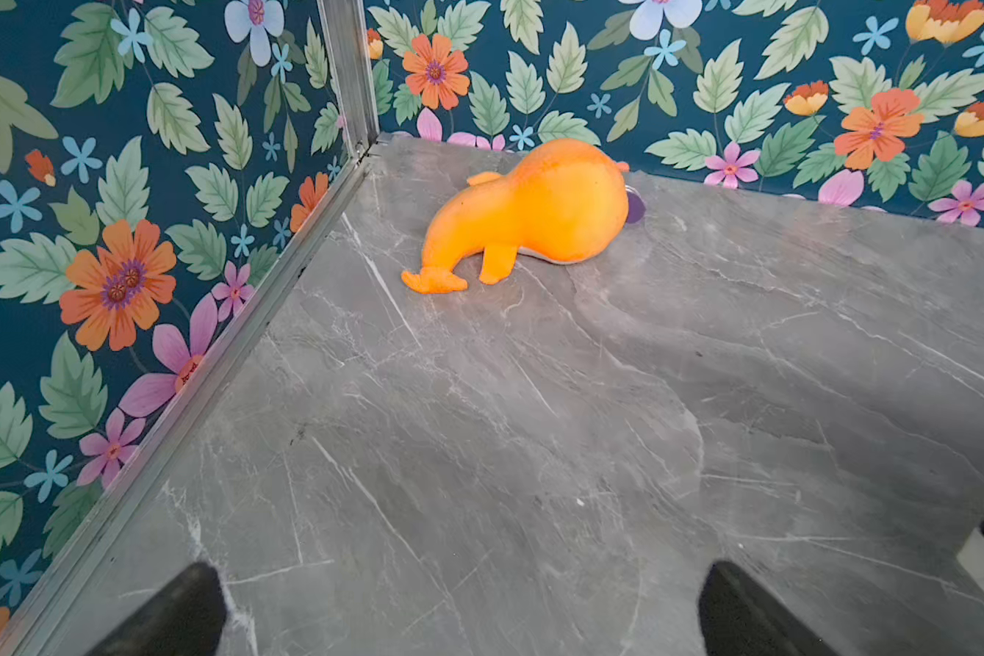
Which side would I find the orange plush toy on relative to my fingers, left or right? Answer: right
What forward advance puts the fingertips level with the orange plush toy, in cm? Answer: 37.2 cm
